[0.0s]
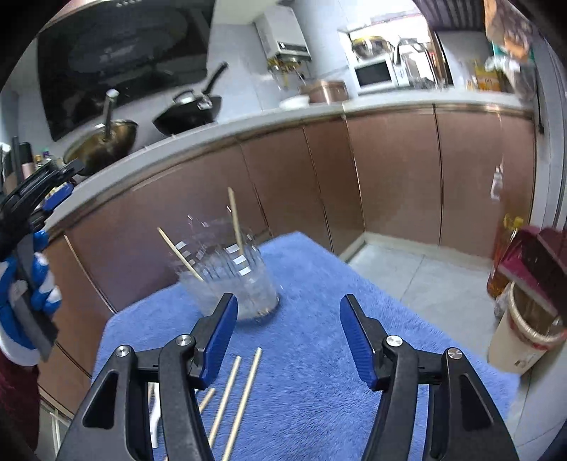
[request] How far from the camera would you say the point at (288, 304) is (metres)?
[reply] 0.349 metres
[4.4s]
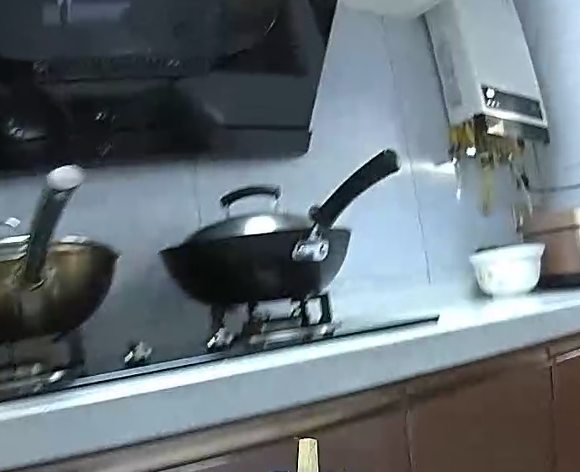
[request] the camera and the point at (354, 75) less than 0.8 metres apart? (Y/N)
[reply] N
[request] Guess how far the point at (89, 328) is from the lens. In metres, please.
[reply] 0.949 metres
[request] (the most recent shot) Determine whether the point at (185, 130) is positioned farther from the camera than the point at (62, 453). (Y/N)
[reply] Y
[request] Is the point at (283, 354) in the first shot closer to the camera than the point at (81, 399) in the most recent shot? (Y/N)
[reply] Y
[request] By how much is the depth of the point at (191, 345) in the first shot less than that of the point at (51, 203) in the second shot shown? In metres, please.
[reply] 0.351 metres
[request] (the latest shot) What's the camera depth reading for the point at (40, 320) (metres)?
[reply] 0.611 metres
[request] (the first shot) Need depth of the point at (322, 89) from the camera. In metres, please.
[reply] 1.149 metres
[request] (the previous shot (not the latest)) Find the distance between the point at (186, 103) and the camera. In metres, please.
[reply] 0.630 metres
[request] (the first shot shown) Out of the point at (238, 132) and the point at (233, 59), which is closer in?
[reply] the point at (238, 132)
